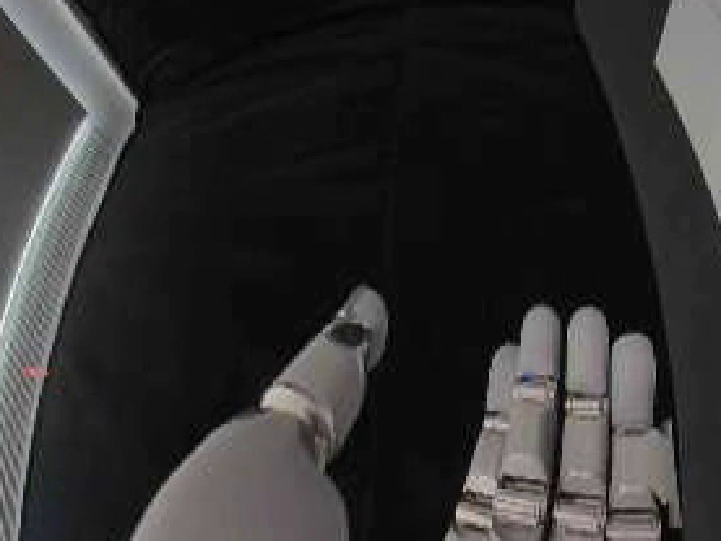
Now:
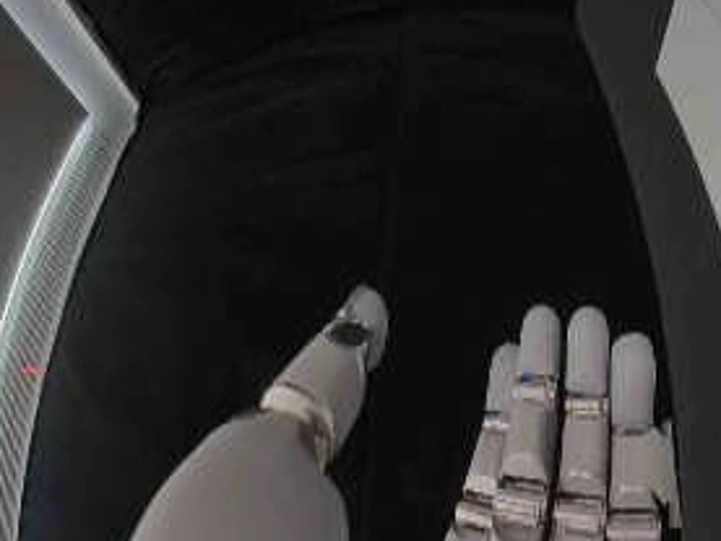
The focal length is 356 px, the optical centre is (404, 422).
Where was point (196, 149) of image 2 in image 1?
[195, 149]
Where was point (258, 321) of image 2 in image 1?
[258, 320]
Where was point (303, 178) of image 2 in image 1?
[302, 176]
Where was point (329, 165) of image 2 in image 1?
[328, 163]
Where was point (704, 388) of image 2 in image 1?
[704, 385]
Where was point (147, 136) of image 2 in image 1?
[146, 135]
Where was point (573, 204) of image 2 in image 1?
[573, 200]
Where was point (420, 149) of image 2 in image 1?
[419, 146]
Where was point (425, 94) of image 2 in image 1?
[424, 92]
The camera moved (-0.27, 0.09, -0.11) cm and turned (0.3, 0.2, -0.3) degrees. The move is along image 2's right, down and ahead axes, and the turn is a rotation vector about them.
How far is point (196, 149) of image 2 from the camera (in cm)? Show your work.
In image 1: (195, 149)
Lens distortion: too large to triangulate
Estimated depth ≈ 83.4 cm
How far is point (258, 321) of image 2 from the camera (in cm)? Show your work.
In image 1: (258, 320)
Lens distortion: too large to triangulate
Estimated depth ≈ 58.5 cm
